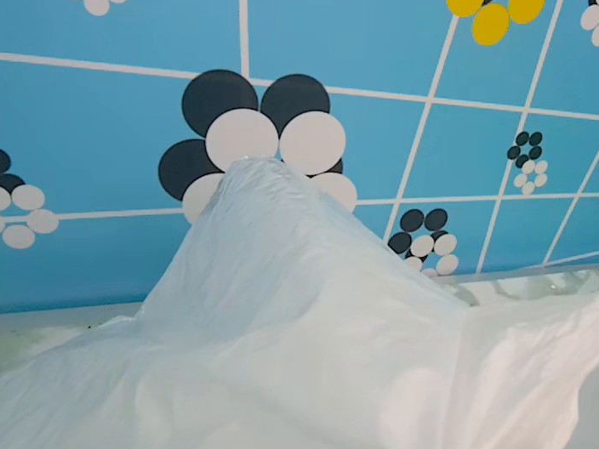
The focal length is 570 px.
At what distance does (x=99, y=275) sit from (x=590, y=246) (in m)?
0.500

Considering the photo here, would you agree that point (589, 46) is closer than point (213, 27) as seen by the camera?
No

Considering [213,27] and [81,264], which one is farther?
[81,264]

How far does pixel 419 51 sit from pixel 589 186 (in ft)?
0.828

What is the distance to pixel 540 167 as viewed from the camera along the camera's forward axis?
53.1 centimetres

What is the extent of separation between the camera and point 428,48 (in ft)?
1.451

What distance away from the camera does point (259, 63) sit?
1.404ft

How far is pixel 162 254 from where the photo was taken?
50.6 centimetres

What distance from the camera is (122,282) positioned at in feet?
1.686

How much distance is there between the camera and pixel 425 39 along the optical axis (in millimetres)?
438

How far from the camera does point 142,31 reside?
403 millimetres

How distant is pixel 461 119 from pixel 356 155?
0.098 meters

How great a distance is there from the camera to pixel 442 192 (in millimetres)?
525

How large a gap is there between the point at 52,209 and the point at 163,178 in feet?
0.270

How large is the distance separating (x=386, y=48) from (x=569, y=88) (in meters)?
0.183

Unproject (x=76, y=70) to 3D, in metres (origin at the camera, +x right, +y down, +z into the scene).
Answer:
(-0.144, -0.098, 0.411)

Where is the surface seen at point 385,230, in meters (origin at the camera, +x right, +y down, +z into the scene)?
(0.086, 0.004, 0.537)

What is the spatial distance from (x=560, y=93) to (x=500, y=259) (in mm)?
180

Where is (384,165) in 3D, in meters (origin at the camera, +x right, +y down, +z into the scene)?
(0.079, -0.050, 0.498)

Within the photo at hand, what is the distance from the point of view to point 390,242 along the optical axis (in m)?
0.545
